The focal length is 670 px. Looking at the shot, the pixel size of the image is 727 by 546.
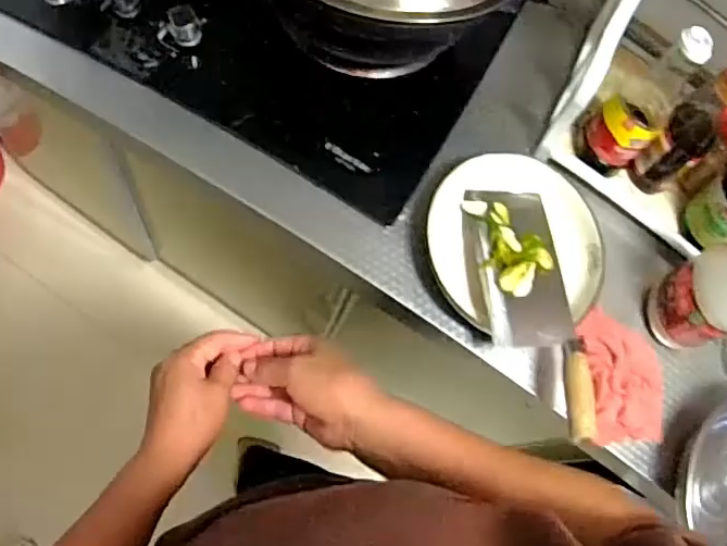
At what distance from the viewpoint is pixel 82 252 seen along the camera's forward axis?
1.459 m

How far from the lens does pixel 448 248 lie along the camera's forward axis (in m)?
0.685

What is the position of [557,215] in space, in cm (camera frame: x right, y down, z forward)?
(21.9, -6.3, 72.6)

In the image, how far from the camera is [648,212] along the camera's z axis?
0.761 meters

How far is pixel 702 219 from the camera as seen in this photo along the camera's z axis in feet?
2.338

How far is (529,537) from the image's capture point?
279 millimetres

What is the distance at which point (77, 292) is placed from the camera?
1.465 metres

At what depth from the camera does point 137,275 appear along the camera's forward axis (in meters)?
1.458

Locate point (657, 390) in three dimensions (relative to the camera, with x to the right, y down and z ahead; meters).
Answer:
(0.342, 0.124, 0.702)

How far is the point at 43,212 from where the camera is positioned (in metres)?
1.460

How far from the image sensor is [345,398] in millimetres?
468

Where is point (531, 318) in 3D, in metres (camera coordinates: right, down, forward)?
(0.172, 0.044, 0.661)
